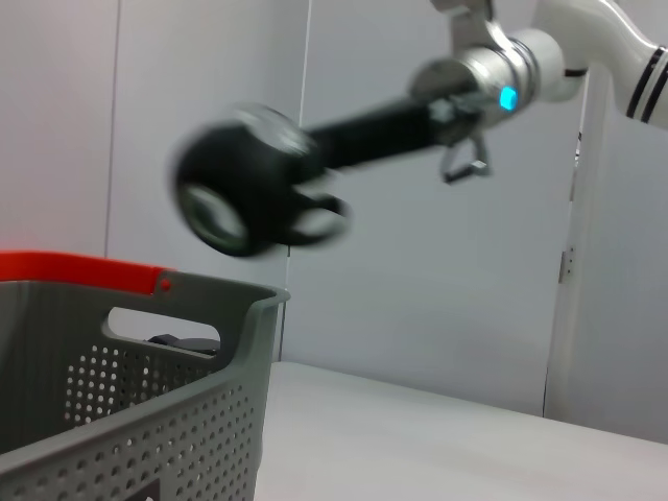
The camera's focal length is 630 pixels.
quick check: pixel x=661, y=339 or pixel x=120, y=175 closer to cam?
pixel x=120, y=175
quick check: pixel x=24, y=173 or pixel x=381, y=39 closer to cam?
pixel x=24, y=173
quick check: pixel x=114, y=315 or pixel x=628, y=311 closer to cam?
pixel x=114, y=315
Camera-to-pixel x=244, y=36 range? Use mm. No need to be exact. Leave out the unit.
777
